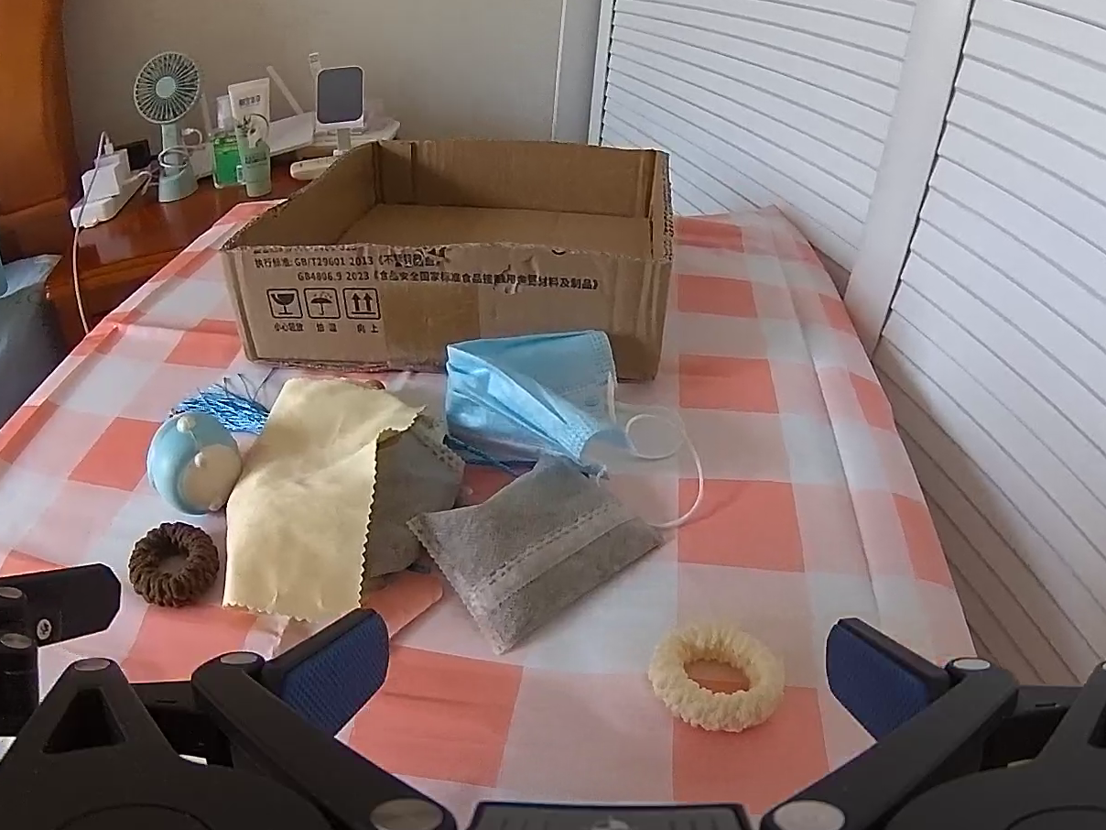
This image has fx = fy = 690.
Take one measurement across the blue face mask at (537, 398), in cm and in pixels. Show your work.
Physical span ≈ 8.5 cm
Edge pixels: (445, 405), (614, 394)
Span in the image = √((614 − 445)² + (405 − 394)²) = 169 px
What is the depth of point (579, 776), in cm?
20.4
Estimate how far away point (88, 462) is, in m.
0.30
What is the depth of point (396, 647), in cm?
23.9
